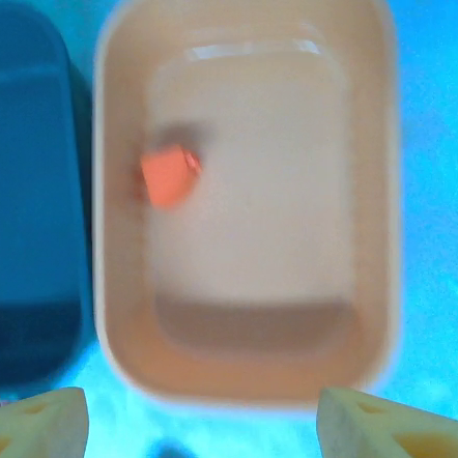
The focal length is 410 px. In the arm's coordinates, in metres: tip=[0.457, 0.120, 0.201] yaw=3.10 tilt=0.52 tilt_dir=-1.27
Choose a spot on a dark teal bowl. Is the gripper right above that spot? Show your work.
Dark teal bowl: at (4, 207)
Going straight down, the gripper lands at: (253, 315)
Error right in the image ≈ -0.188 m
Error up in the image ≈ 0.080 m
Image right, in the arm's axes = (cos(yaw), sin(yaw)) = (cos(3.10), sin(3.10)) = (-0.999, 0.042)
Image up, in the arm's axes = (-sin(yaw), cos(yaw)) = (-0.042, -0.999)
Move = error right × image right + error up × image up = -0.188 × (-0.999, 0.042) + 0.080 × (-0.042, -0.999) = (0.184, -0.088) m
Goal = tip + move = (0.457, 0.120) + (0.184, -0.088) = (0.641, 0.032) m
Length of the move = √(0.184² + (-0.088)²) = 0.204 m
Lined up (within 0.02 m)? 0.204 ≥ 0.02, so no
